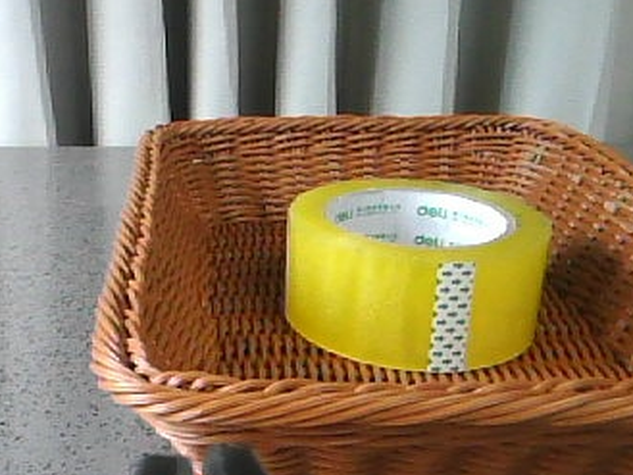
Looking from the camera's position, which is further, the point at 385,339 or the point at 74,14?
the point at 74,14

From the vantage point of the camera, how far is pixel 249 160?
21.78 inches

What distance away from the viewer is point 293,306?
425 millimetres

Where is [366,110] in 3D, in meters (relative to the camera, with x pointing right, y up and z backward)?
(0.041, 0.106, -0.802)

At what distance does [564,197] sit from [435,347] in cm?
16.7

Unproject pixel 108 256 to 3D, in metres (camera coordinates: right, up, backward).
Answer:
(-0.118, -0.011, -0.527)

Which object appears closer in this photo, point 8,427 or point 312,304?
point 8,427

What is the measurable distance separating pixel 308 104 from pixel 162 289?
0.440 metres

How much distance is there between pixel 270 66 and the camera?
78.3 cm

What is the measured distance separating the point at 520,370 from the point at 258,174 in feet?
0.702

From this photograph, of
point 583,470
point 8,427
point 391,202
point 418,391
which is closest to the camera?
point 418,391

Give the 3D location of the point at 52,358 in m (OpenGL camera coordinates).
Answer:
(-0.117, -0.054, -0.407)

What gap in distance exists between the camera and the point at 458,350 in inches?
15.11

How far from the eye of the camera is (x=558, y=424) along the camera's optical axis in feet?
0.868

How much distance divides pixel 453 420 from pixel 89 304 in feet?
0.827

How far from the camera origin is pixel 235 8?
0.743m

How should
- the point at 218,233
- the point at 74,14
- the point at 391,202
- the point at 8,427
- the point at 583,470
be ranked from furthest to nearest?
the point at 74,14 > the point at 218,233 > the point at 391,202 > the point at 8,427 > the point at 583,470

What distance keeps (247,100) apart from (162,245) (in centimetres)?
40.9

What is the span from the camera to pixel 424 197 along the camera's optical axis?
1.486 feet

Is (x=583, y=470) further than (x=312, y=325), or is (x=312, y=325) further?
(x=312, y=325)

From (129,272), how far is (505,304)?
0.490 ft

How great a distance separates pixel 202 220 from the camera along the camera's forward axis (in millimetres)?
537

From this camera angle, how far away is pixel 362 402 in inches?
10.35
